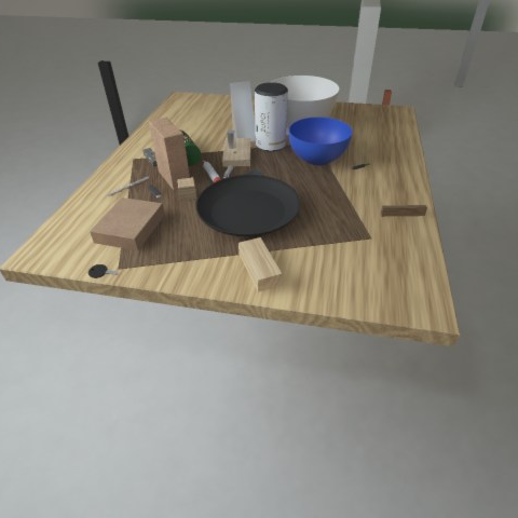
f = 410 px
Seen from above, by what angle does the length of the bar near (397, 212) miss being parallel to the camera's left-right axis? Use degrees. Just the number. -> 0
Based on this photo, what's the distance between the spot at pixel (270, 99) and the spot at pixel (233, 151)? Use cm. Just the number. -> 12.4
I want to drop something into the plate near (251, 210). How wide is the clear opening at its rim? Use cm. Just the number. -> 17.1
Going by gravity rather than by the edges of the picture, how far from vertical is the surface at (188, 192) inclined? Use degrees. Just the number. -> 1
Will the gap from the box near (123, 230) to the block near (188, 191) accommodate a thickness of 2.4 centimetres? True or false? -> True
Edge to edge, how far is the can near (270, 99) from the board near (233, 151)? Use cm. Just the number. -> 1.0
